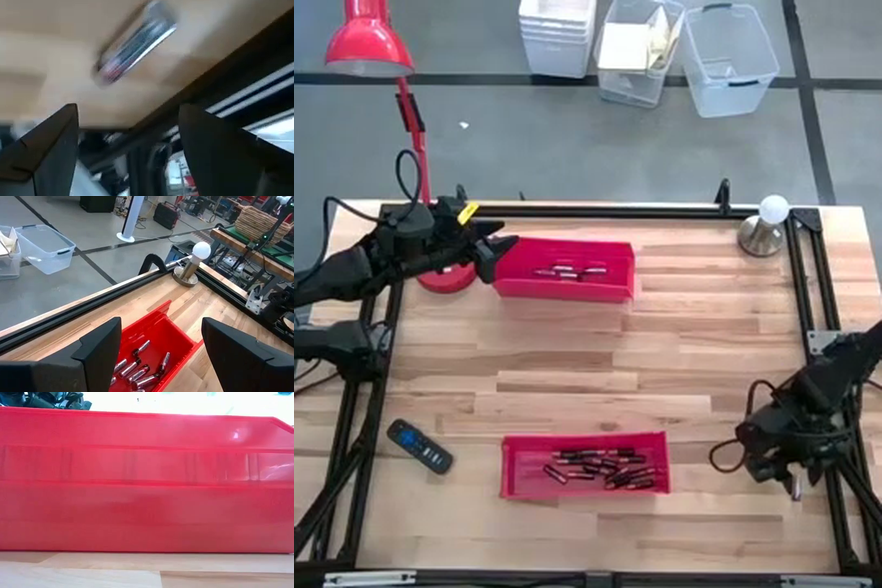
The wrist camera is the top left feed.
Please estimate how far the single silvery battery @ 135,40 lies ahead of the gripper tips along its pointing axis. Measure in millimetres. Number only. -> 25
